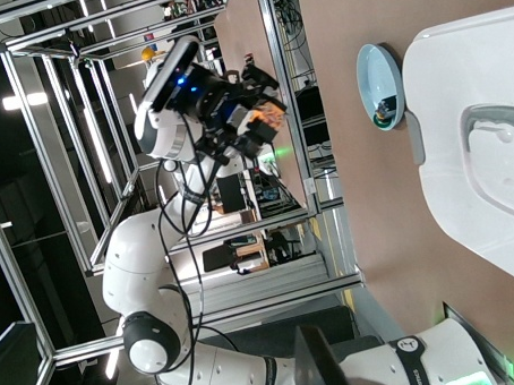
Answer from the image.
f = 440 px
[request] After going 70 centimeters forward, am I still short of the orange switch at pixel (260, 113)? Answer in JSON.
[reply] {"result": false}
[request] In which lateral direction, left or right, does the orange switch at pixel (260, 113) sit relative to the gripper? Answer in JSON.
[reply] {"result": "right"}
